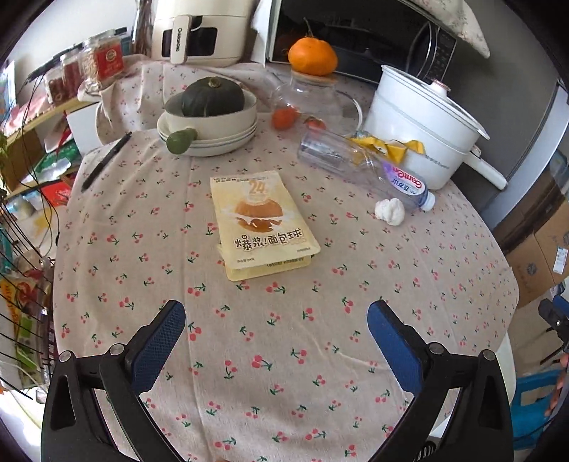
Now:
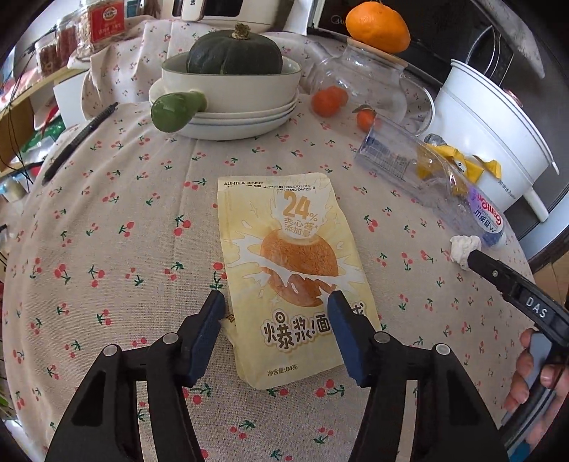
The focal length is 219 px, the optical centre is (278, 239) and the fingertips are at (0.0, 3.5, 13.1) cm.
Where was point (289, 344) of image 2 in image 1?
[249, 248]
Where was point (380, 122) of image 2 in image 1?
[311, 131]
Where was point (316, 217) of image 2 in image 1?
[268, 190]
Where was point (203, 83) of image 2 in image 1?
[193, 122]
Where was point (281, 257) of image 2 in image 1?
[246, 212]
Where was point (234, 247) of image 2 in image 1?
[222, 212]
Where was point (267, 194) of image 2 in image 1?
[239, 184]
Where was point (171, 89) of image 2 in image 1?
[174, 127]
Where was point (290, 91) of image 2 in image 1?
[250, 119]
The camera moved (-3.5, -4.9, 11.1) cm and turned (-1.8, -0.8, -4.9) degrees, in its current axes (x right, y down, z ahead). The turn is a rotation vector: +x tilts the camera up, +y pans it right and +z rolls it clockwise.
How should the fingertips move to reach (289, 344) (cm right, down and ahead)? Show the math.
In image 1: (249, 248)
Lens distortion: too large to triangulate
Depth by eye ≈ 10.8 cm
Right of the camera ≈ 0.6 cm
Down from the camera ≈ 5.6 cm
Offset = (right, down, depth) - fingertips = (0.6, 5.6, 10.8) - (0.0, 3.5, 13.1) = (0.6, 2.1, -2.3) cm
Between the fingers? maybe
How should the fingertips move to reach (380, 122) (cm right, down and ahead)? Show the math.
In image 1: (311, 131)
Lens distortion: too large to triangulate
Depth by eye ≈ 17.8 cm
Right of the camera ≈ 10.1 cm
Down from the camera ≈ -11.7 cm
Offset = (right, down, depth) - fingertips = (10.1, -11.7, 17.8) - (0.0, 3.5, 13.1) = (10.1, -15.2, 4.7) cm
Between the fingers? no
